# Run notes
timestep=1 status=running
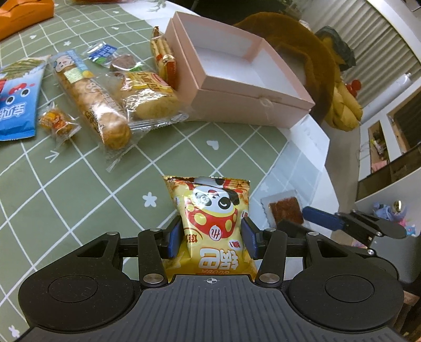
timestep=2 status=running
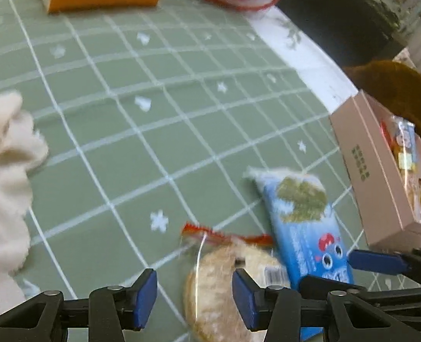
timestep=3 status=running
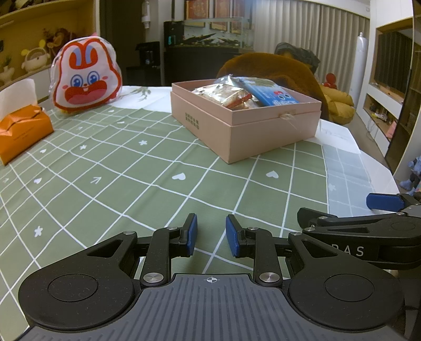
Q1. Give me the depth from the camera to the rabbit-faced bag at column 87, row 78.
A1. About 40.3 cm

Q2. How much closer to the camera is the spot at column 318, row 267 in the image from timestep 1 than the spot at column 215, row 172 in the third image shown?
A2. 17.4 cm

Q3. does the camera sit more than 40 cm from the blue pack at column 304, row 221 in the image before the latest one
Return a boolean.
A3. False

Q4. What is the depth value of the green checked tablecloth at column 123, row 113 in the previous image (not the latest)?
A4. About 23.2 cm

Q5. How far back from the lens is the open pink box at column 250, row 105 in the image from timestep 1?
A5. About 23.4 cm

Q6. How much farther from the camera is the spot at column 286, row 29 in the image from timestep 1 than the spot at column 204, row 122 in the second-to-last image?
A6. 29.7 cm

